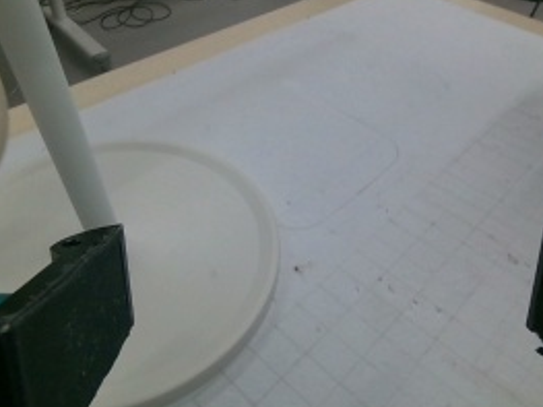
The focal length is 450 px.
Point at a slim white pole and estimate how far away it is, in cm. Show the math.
Location: (21, 42)
Edges: (30, 105), (67, 88)
Span in pixels = √((67 - 30)² + (105 - 88)²) = 41 px
Real span ≈ 1.7 cm
Depth = focal length · real span / span in pixels = 450 · 1.7 / 41 = 18.7 cm
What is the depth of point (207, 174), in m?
0.323
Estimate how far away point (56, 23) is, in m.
1.734
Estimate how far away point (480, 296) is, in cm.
27.7
